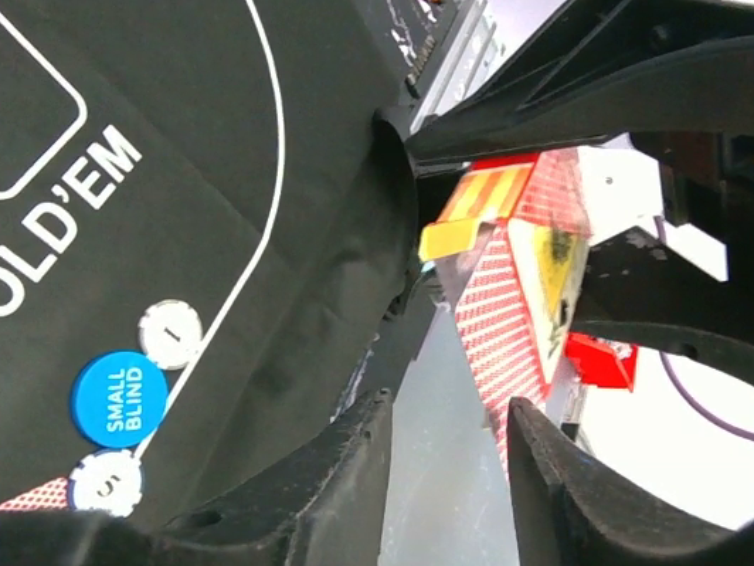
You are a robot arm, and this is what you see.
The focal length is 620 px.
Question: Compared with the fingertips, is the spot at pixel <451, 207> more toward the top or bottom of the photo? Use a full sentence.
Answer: The spot at pixel <451, 207> is nearer the top of the photo than the fingertips.

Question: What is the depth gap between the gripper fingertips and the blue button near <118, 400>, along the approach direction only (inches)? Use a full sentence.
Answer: The axial distance from the jaws to the blue button near <118, 400> is 3.6 in.

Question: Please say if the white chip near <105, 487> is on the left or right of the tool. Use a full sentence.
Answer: For alignment with the white chip near <105, 487>, the direction of travel is left.

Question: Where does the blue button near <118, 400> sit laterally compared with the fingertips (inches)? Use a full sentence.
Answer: Compared with the fingertips, the blue button near <118, 400> sits off to the side by 6.8 in left.

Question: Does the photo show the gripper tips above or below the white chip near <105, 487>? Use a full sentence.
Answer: In the photo, the gripper tips are above the white chip near <105, 487>.

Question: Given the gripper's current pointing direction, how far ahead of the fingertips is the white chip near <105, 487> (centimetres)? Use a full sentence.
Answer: Depth-wise, along the approach, the white chip near <105, 487> lies in front of the fingers by 5.5 cm.

